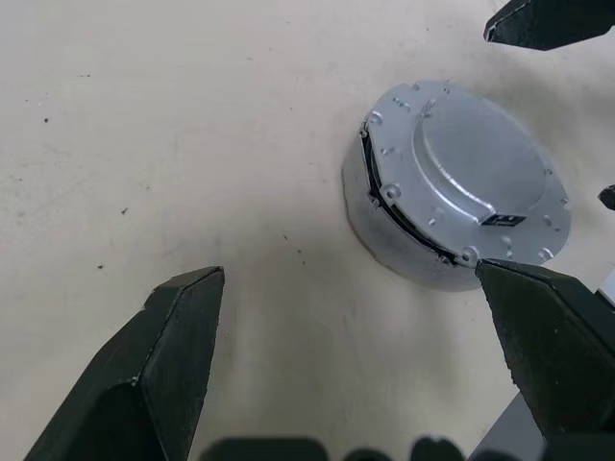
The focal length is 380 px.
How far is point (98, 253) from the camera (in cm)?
12.1
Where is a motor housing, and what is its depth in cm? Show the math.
Position in the image: (384, 245)
Opposite edges: (357, 135), (557, 255)
Apparent size = √((557 − 357)² + (255 − 135)²) = 233 px
Real size ≈ 8.8 cm
Depth = focal length × real size / apparent size = 380 × 8.8 / 233 = 14.4 cm
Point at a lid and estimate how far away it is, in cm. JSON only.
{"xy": [471, 178], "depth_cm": 13.7}
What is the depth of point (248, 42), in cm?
17.9
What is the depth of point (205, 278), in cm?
8.7
